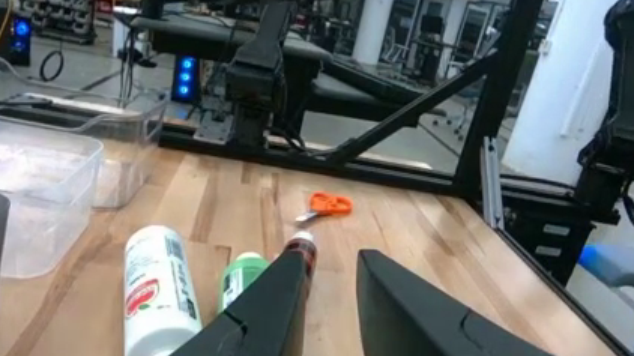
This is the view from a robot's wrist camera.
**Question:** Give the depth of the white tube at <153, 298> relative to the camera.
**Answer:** Looks like 0.300 m.

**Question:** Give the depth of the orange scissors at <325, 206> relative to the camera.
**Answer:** Looks like 0.636 m.

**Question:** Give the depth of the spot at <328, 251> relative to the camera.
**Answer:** Looks like 0.527 m.

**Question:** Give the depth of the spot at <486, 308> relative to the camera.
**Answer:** Looks like 0.491 m.

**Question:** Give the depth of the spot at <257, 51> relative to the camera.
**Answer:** Looks like 0.714 m.

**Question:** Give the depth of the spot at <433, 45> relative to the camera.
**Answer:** Looks like 4.071 m.

